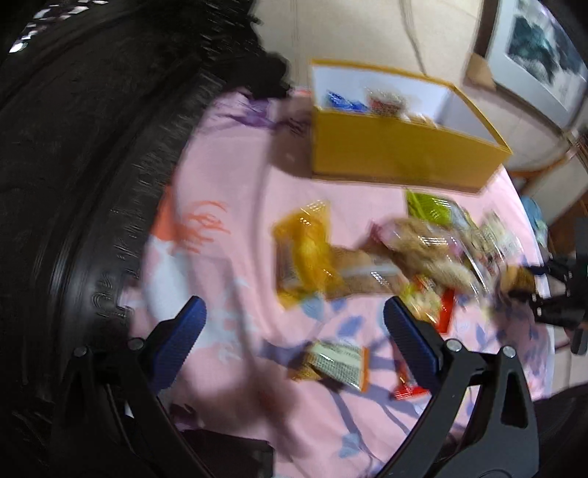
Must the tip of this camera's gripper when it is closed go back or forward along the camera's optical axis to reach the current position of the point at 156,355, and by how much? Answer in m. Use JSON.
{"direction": "back", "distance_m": 0.071}

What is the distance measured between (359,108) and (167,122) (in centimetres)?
33.8

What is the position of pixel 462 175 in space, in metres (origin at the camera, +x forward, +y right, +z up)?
(0.281, 0.272, 0.094)

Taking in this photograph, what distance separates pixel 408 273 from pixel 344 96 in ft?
1.225

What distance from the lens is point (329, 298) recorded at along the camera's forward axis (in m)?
0.246

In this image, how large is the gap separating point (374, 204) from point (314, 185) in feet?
0.301

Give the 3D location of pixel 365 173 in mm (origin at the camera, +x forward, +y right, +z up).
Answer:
(306, 104, 87)

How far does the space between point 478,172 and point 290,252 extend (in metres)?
0.329

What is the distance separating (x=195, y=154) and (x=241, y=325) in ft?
0.973

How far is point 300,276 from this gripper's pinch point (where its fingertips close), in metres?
0.093

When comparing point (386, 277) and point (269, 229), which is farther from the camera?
point (269, 229)

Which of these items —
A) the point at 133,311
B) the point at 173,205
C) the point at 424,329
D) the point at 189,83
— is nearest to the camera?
the point at 424,329

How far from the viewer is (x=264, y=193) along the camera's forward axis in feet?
1.022

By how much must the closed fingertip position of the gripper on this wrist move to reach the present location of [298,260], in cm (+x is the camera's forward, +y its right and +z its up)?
(9.5, 0.6, 0.8)

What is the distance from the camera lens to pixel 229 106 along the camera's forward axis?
1.451 feet

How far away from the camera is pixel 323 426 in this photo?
0.561 feet

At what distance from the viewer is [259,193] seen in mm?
316

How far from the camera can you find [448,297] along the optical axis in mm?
218

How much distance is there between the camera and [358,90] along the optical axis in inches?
15.11

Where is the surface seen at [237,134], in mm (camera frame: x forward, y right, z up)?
(394, -108, 193)

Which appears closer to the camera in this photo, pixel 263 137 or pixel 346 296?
pixel 346 296

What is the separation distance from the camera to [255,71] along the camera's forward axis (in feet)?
1.315

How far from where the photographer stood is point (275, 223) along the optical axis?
0.954 feet

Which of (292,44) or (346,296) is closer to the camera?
(346,296)

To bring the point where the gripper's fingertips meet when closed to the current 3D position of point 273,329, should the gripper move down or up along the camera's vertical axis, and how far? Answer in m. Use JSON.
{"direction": "down", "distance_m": 0.068}

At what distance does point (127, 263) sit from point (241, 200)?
0.585 ft

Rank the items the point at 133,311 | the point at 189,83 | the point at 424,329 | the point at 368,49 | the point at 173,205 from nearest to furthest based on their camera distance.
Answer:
the point at 424,329
the point at 133,311
the point at 173,205
the point at 189,83
the point at 368,49
